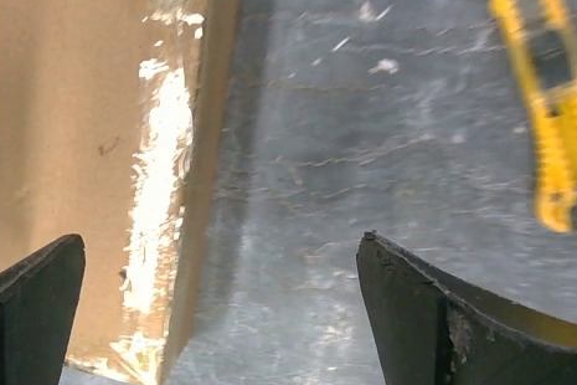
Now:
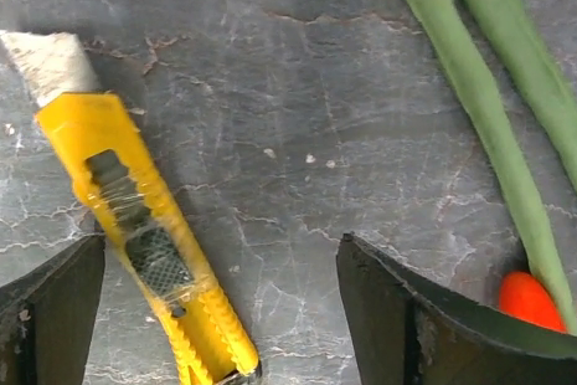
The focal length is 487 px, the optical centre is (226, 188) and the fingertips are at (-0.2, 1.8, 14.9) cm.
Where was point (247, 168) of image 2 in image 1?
out of view
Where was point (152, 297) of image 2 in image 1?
[536, 93]
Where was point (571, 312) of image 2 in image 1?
out of view
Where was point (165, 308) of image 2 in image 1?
[544, 105]
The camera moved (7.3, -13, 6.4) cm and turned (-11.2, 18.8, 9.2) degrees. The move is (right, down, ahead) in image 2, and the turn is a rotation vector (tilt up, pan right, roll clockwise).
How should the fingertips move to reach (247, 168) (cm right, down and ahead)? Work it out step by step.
In image 1: out of view, so can't triangulate
Depth ≈ 15.1 cm
Right of the camera = (x - centre x) · depth / focal length = (247 - 226) · 15.1 / 487 = 0.7 cm
Down from the camera = (y - centre y) · depth / focal length = (168 - 188) · 15.1 / 487 = -0.6 cm
From the fingertips = (right, down, depth) - fingertips = (0.7, -0.6, 15.1) - (-0.2, 1.8, 14.9) = (0.9, -2.4, 0.2) cm
Would the fingertips close on that exact spot? no
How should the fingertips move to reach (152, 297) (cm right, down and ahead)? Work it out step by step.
In image 1: (536, 93)
Lens distortion: small
Without the rotation = (536, 93) rotated by (11.2, -18.8, -9.2) degrees = (333, -25)
Shift in y = -25 - 297 = -322 px
Pixels from centre = -25 - 188 = -213 px
Depth = (focal length · move down - pixels from centre · move ahead) / shift = (487 · (-13) - (-213) · 6.4) / (-322) = (-6331 - (-1363.2)) / (-322) = -4967.8 / (-322) = 15.4 cm
Right of the camera = (x - centre x) · depth / focal length = (152 - 226) · 15.4 / 487 = -2.3 cm
Down from the camera = (y - centre y) · depth / focal length = (297 - 188) · 15.4 / 487 = 3.4 cm
From the fingertips = (right, down, depth) - fingertips = (-2.3, 3.4, 15.4) - (-0.2, 1.8, 14.9) = (-2.1, 1.6, 0.5) cm
Would the fingertips close on that exact spot? maybe
